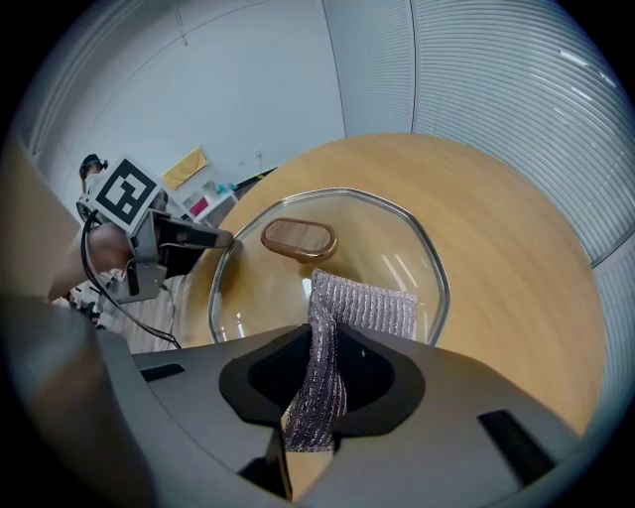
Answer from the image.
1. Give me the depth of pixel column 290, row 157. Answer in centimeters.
Looks like 179.2 cm.
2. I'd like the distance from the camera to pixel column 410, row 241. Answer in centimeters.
Depth: 18.1 cm.
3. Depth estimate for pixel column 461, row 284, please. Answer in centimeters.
Estimated at 14.0 cm.
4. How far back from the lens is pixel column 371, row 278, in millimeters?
It's 166 mm away.
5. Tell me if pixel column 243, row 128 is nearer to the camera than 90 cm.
nope
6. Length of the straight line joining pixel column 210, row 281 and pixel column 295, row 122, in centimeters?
About 200.4 cm apart.
